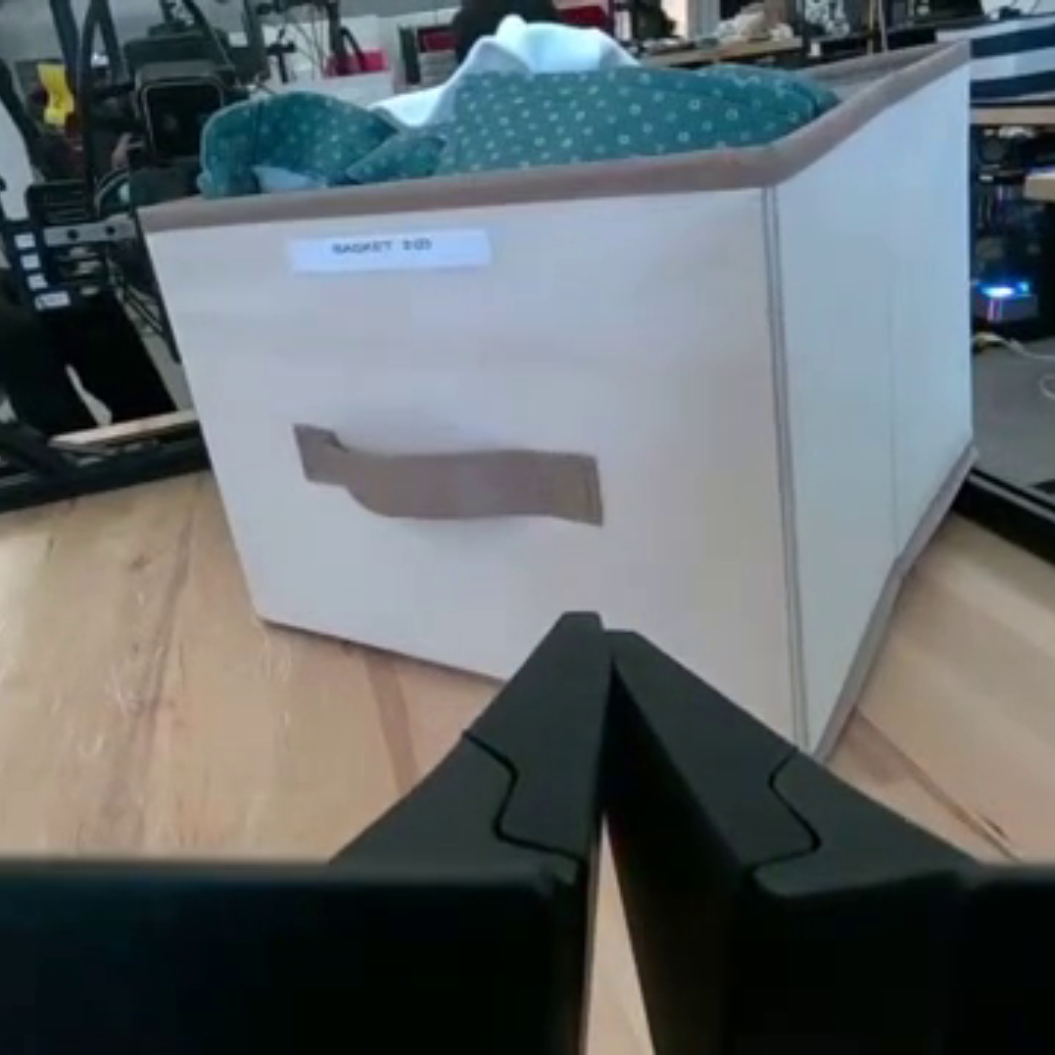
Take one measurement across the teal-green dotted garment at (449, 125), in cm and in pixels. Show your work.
Actual size ≈ 23.4 cm
Opposite edges: (203, 150), (826, 89)
Size in the image = √((826 − 203)² + (150 − 89)²) = 626 px
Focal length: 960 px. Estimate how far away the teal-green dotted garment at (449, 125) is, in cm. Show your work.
Depth = focal length × actual size ÷ size in the image = 960 × 23.4 ÷ 626 = 35.9 cm
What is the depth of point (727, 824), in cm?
6.4
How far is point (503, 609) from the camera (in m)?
0.39
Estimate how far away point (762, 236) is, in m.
0.26
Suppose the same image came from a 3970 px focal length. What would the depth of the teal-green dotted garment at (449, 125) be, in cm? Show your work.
Depth = focal length × actual size ÷ size in the image = 3970 × 23.4 ÷ 626 = 148.4 cm
